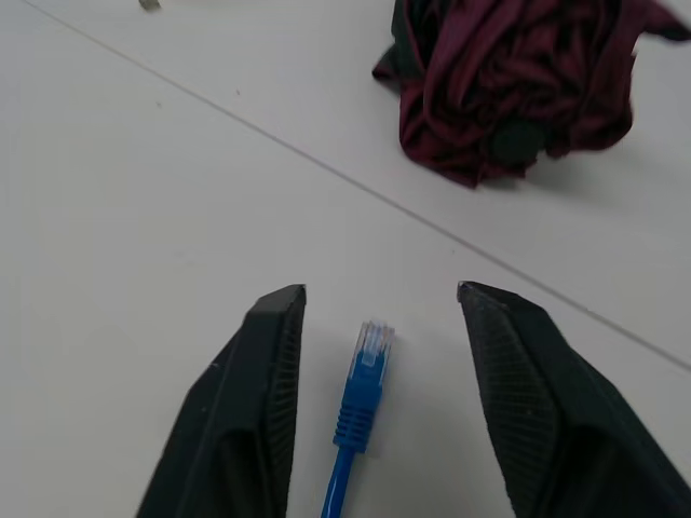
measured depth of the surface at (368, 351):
13.9cm
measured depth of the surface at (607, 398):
6.2cm
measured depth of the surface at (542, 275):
18.1cm
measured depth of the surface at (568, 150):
18.2cm
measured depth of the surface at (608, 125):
17.5cm
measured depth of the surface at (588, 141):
18.1cm
